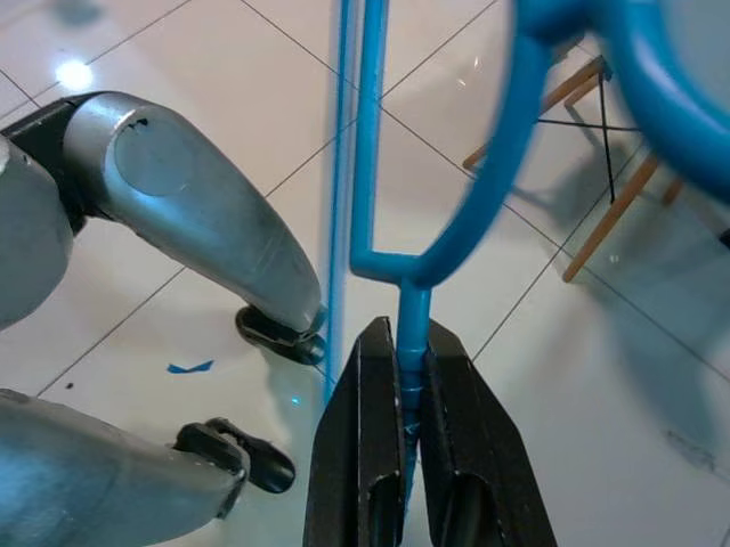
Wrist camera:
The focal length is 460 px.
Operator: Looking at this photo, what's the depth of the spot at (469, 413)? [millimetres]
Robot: 75 mm.
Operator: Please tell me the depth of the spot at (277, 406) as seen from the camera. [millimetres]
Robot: 802 mm.
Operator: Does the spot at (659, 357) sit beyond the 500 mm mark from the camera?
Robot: Yes.
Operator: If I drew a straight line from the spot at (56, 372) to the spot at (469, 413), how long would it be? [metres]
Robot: 0.934 m.
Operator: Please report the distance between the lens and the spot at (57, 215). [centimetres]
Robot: 26.9 cm.
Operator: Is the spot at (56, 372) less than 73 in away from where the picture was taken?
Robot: Yes.
